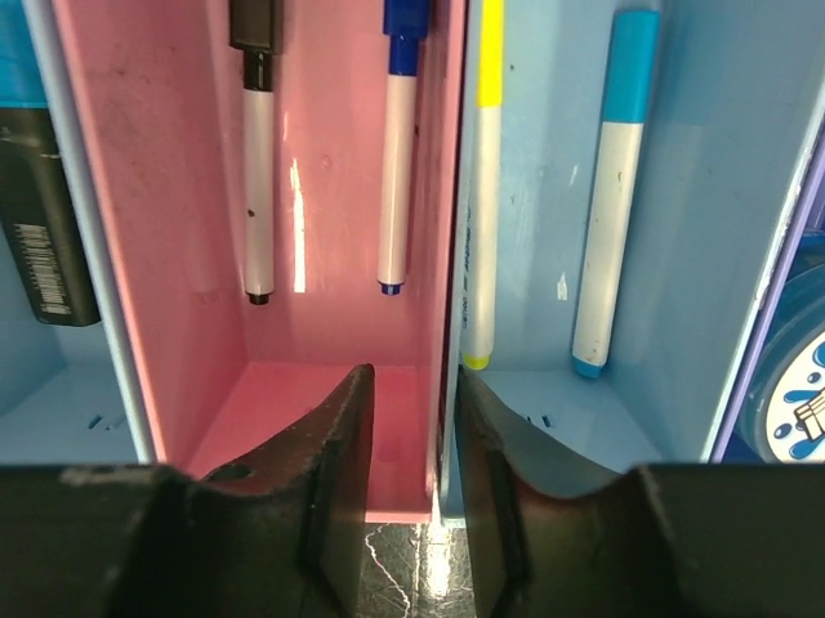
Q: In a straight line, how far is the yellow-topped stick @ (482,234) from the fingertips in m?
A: ~0.061 m
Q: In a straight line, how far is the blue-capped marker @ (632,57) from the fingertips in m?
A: ~0.118 m
